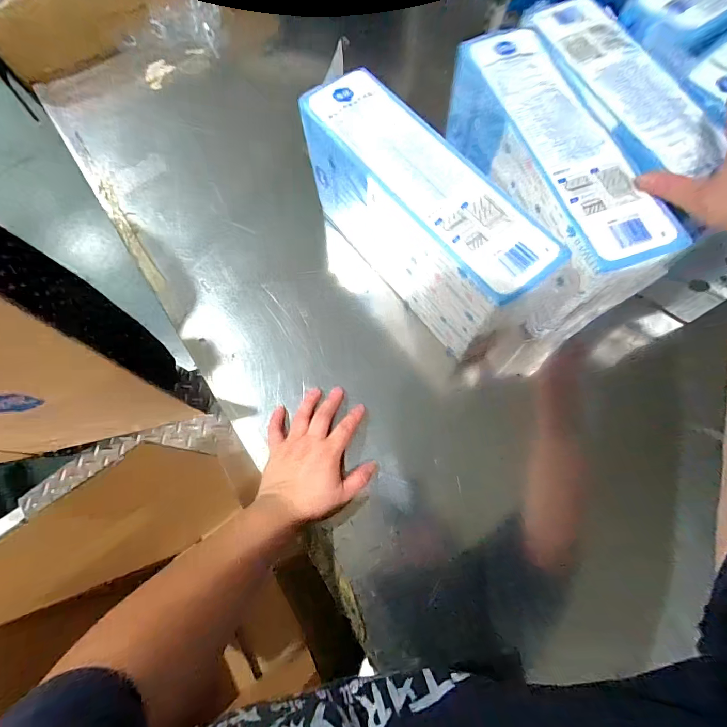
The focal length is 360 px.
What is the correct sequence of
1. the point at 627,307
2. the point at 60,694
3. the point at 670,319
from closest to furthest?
the point at 60,694, the point at 670,319, the point at 627,307

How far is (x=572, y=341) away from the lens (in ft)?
2.060

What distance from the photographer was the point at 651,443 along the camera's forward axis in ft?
1.388

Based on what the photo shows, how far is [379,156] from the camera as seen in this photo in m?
0.355

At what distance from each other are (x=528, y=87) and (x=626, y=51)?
116 millimetres

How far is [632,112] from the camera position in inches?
14.47

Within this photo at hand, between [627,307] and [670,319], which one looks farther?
[627,307]

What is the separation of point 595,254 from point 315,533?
389 mm

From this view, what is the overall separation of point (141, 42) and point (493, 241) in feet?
2.539

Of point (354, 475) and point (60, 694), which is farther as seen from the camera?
point (354, 475)

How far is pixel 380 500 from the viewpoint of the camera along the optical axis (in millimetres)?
404

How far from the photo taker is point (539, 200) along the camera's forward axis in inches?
14.16

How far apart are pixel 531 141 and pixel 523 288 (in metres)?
0.163

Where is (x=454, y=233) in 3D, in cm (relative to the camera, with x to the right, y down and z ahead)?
(8.3, -11.8, 32.9)

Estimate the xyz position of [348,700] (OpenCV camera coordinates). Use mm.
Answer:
(-9, 199, 213)

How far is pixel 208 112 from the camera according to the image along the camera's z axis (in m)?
0.616

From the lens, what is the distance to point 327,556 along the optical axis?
15.36 inches

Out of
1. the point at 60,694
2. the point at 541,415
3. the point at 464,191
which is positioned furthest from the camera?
the point at 541,415

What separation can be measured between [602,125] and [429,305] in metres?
0.245

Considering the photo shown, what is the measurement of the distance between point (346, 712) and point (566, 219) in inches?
16.07

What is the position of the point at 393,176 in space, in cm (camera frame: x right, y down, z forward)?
(2.9, -18.1, 34.9)

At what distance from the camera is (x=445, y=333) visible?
43.2 centimetres

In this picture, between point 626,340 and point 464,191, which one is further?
point 626,340
